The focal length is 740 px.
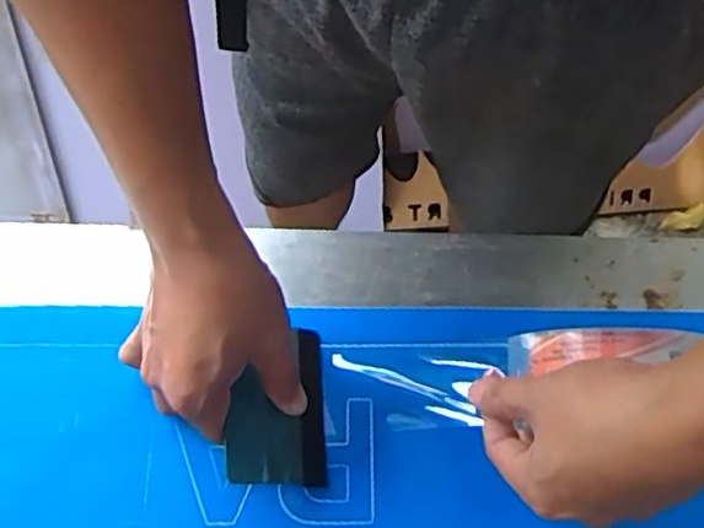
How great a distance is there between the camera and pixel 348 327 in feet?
1.634

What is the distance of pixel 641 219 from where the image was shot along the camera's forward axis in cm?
136.8

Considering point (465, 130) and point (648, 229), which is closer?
point (465, 130)

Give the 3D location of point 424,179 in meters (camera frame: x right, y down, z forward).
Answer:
(0.127, -0.148, 1.303)

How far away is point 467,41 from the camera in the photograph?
0.472 m

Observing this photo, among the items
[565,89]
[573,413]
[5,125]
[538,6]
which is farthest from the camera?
[5,125]

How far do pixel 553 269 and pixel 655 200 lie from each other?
0.943 m

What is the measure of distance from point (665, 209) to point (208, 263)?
119.1 centimetres

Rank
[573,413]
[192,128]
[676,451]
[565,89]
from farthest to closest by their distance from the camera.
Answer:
[565,89], [192,128], [573,413], [676,451]

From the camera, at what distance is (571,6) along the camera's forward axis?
1.439ft

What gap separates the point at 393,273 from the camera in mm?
505

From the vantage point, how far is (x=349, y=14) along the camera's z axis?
1.631ft

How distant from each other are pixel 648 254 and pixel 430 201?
799 mm

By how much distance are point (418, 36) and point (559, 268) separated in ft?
0.604

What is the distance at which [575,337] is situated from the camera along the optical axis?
1.309 ft

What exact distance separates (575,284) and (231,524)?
275 mm

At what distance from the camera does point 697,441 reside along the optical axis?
0.285 m

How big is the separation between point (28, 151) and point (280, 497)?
959mm

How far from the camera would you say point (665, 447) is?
0.957 feet

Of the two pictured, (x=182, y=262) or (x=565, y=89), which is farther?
(x=565, y=89)

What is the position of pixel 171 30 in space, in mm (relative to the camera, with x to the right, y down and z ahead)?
(-83, -108, 343)

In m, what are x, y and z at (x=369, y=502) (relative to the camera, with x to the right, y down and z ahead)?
(0.010, 0.145, 0.450)

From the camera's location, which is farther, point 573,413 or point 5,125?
point 5,125
